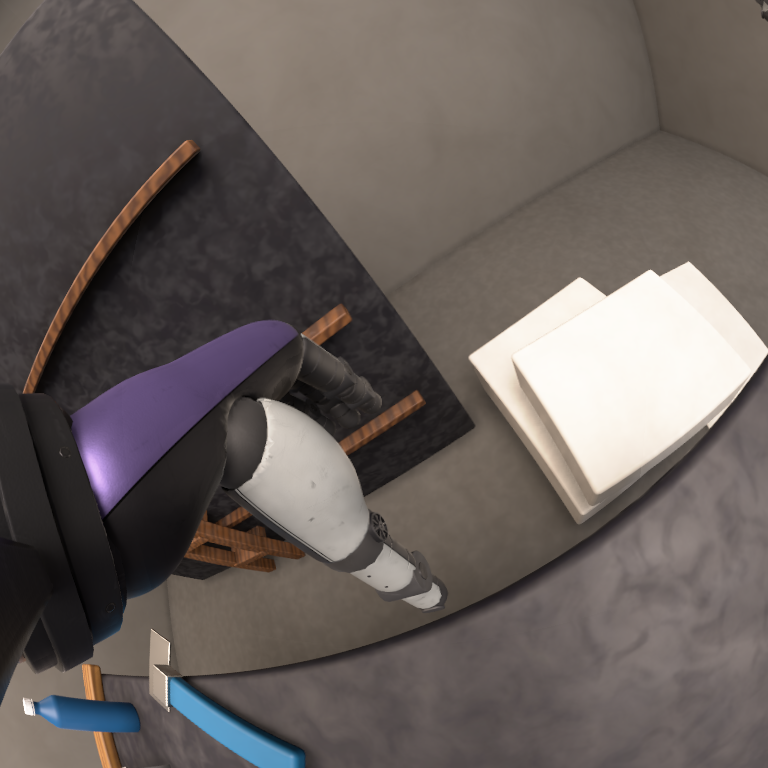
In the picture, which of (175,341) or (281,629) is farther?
(281,629)

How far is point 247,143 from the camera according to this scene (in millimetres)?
369

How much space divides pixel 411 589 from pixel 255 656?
1.482 m

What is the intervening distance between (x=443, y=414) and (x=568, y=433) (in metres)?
0.438

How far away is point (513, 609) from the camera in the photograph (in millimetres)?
190

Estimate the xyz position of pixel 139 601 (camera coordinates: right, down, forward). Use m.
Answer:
(-1.411, 1.255, 1.266)

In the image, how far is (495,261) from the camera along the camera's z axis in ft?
4.907

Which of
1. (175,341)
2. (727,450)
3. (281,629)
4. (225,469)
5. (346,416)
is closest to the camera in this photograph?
(225,469)

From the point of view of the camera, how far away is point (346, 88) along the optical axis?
0.965m

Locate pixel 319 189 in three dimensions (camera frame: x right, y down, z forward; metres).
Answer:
(-0.278, -0.838, 1.253)

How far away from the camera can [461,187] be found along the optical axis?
4.728 feet

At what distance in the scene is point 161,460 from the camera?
0.079 meters

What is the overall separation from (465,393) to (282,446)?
3.808 ft

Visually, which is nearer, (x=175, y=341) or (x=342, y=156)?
(x=175, y=341)

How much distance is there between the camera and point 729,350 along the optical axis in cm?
46.5

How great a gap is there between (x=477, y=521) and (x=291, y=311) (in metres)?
0.828

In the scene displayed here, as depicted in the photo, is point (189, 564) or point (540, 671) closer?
point (540, 671)

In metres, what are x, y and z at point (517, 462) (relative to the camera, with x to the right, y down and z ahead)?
(0.432, 0.254, 1.002)

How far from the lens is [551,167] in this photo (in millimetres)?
1468

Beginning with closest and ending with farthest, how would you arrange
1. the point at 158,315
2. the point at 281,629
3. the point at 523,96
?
the point at 158,315 → the point at 281,629 → the point at 523,96

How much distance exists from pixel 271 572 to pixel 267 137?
181.1 centimetres

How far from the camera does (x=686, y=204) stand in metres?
1.040

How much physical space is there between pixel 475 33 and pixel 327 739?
2.072 meters
